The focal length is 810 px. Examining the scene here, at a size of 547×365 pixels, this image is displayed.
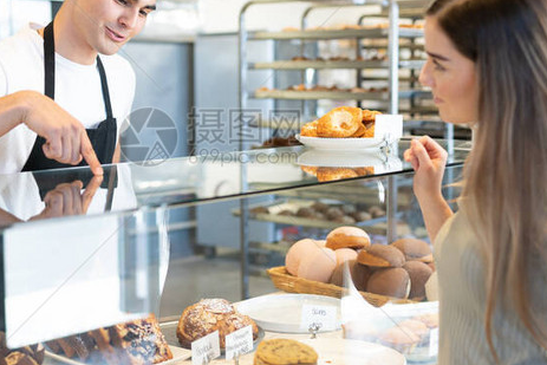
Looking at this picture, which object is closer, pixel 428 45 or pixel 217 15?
pixel 428 45

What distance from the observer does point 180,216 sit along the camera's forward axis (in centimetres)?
597

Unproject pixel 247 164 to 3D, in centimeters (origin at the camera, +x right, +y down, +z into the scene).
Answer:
(-6, -4, 176)

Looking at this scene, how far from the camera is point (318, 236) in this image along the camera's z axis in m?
2.05

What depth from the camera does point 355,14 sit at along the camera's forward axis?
889 cm

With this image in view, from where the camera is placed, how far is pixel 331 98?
4.46 meters

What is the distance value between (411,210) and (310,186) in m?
0.95

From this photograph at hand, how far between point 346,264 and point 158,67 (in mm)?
4358

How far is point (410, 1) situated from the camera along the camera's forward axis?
5.07 meters

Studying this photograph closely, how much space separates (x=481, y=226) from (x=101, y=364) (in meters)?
0.63

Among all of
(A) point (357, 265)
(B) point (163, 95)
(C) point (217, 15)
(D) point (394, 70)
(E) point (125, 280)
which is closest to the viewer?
(E) point (125, 280)

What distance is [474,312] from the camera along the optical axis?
1.23 meters

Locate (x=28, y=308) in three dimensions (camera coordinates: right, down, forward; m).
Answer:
(-0.40, 0.20, 1.30)

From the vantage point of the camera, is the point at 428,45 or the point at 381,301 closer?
the point at 428,45

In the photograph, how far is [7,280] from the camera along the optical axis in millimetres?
1250

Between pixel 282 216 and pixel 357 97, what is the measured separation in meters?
0.92

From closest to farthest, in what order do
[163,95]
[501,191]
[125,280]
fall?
[501,191] < [125,280] < [163,95]

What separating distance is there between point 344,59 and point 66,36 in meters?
2.88

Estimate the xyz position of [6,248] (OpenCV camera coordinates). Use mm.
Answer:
(-401, 100, 1200)

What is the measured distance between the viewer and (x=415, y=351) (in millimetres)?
1715

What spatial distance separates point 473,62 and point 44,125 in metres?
0.74

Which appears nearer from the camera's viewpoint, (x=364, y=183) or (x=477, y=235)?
(x=477, y=235)

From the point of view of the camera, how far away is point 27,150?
191cm
